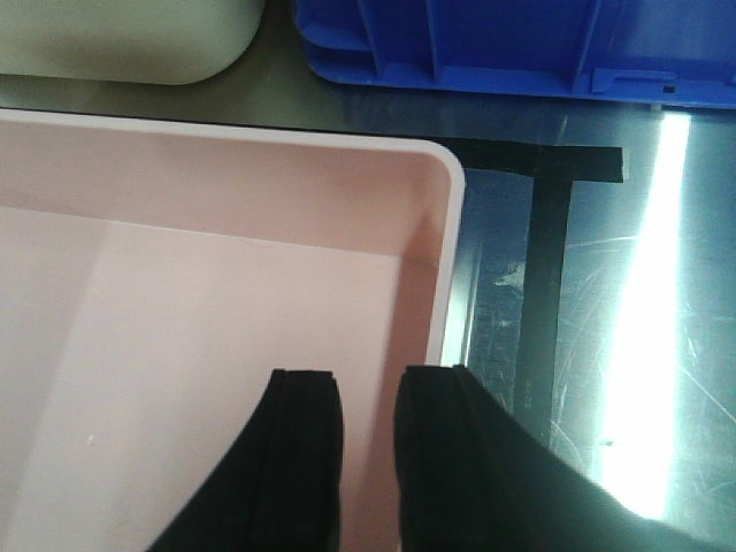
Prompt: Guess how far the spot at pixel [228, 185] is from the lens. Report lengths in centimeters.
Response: 24 centimeters

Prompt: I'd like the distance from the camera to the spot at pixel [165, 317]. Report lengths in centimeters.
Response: 29 centimeters

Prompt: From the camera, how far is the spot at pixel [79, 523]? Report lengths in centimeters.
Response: 26 centimeters

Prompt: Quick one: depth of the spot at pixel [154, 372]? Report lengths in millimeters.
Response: 281 millimeters

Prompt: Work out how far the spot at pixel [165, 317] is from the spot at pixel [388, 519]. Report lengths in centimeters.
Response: 14 centimeters

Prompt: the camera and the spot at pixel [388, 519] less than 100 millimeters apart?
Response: no

